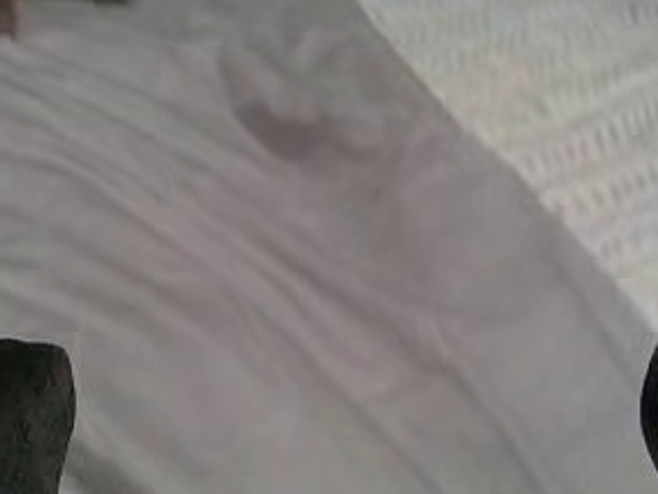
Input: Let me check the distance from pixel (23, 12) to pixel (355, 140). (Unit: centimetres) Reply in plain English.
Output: That's roughly 52.5 centimeters.
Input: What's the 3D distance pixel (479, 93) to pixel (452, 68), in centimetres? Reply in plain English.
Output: roughly 6.0 centimeters
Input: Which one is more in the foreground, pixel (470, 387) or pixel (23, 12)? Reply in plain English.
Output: pixel (470, 387)
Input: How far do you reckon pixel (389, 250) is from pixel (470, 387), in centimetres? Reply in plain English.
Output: Around 13.6 centimeters.
